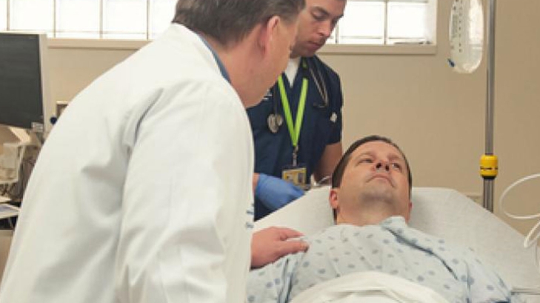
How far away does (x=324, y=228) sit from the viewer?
289 cm

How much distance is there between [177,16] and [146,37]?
3.01 meters

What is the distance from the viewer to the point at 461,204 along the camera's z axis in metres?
2.93

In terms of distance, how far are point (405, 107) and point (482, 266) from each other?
185cm

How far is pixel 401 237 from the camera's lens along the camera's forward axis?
260 cm

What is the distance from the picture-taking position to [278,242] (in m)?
2.43

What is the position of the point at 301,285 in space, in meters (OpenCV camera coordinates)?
(0.08, 0.34, 2.44)

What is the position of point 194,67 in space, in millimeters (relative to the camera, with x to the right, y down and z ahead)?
(-113, -125, 1459)

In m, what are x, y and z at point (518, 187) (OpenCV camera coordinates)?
(1.10, 0.16, 4.26)

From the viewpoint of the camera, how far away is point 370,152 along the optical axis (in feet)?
9.62

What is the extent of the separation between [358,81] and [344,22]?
0.38 m

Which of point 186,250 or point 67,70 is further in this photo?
point 67,70

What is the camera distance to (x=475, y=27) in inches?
120

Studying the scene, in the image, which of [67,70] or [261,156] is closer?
[261,156]

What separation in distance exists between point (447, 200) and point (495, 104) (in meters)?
1.41

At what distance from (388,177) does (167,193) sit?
5.12 feet

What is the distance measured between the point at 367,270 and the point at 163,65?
1.11m

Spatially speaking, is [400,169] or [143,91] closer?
[143,91]

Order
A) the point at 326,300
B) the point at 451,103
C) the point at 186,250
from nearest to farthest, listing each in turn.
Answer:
the point at 186,250
the point at 326,300
the point at 451,103

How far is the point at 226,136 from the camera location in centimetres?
141

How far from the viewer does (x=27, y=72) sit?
3.83m

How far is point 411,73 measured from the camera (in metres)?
4.28

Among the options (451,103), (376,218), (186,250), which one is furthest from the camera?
(451,103)
